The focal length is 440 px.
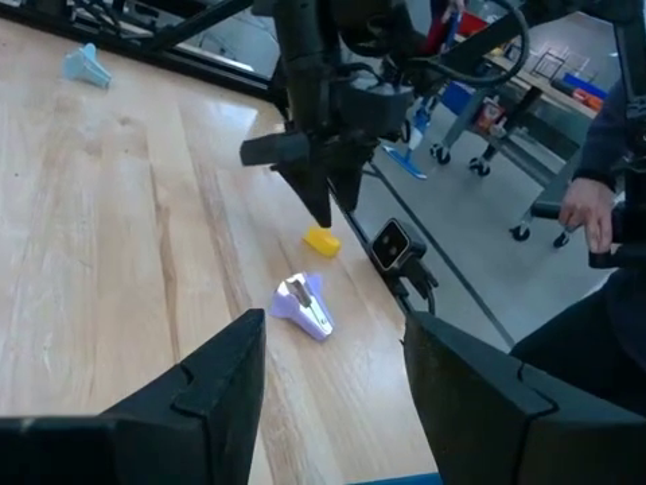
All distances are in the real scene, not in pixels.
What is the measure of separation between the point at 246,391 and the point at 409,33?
1.125 feet

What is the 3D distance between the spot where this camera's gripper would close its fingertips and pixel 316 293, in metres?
0.253

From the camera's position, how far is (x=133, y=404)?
5.9 centimetres

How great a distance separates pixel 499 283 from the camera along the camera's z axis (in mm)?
2706

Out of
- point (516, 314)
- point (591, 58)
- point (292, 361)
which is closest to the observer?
point (292, 361)

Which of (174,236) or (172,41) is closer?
(174,236)

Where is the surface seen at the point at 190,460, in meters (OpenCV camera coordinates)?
(-0.017, 0.027, 0.053)

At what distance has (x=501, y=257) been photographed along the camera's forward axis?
3058 millimetres

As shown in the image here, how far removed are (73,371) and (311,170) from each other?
9.83 inches

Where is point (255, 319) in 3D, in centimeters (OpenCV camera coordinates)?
(-1.5, 1.7, 9.7)

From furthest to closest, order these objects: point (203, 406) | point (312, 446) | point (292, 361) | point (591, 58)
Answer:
point (591, 58) > point (292, 361) > point (312, 446) > point (203, 406)

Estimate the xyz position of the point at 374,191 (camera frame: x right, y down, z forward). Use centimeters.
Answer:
(34.1, -34.0, 298.3)

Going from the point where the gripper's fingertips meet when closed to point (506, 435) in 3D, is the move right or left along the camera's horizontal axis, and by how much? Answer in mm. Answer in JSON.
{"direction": "right", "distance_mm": 24}

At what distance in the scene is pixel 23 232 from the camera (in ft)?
0.963

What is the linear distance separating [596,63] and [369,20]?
3.732m

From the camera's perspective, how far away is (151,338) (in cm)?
27.5

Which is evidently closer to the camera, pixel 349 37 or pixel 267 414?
pixel 267 414

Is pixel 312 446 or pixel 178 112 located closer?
pixel 312 446

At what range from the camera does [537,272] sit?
3.122 metres

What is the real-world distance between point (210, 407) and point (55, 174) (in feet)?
1.232

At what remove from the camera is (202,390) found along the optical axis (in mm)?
64

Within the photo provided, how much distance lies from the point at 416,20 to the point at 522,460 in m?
0.355

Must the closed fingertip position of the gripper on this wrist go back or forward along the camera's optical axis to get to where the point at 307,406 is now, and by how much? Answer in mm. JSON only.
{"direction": "forward", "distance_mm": 180}

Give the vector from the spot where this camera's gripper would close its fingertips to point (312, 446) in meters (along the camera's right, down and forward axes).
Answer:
(-0.009, 0.105, 0.156)

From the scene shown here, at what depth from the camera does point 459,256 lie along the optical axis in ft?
9.069

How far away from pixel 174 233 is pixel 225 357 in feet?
1.034

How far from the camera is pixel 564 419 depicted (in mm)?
57
